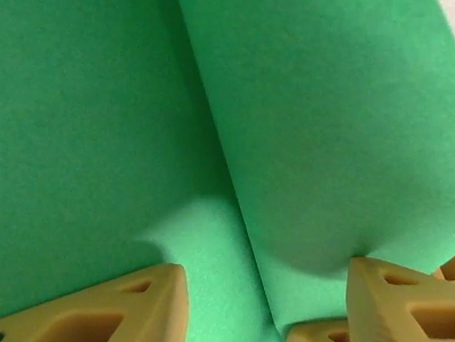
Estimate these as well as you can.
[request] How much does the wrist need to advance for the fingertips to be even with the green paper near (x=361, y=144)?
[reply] 0.6 cm
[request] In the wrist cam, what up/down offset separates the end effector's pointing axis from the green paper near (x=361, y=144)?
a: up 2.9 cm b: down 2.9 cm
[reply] a
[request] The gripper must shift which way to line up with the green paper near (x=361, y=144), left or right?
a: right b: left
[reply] a
